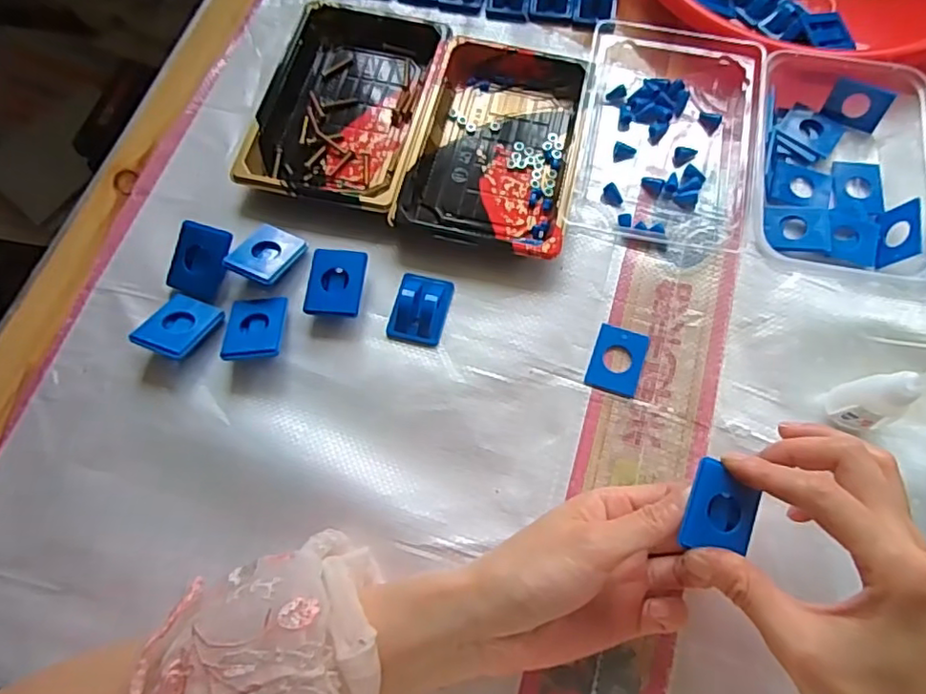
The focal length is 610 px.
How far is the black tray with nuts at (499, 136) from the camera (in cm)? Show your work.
Opposite edges: (512, 46), (470, 241)
Physical size ≈ 13.8 cm
Size in the image = √((512 − 470)² + (241 − 46)²) = 199 px
Distance from the camera = focal length × physical size / size in the image = 610 × 13.8 / 199 = 42.3 cm
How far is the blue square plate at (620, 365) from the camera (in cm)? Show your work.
Opposite edges: (627, 329), (607, 393)
Physical size ≈ 4.2 cm
Size in the image = √((627 − 607)² + (393 − 329)²) = 67 px
Distance from the camera = focal length × physical size / size in the image = 610 × 4.2 / 67 = 38.2 cm
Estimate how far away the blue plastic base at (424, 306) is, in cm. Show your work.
Opposite edges: (429, 278), (410, 344)
Physical size ≈ 4.4 cm
Size in the image = √((429 − 410)² + (344 − 278)²) = 69 px
Distance from the camera = focal length × physical size / size in the image = 610 × 4.4 / 69 = 38.9 cm
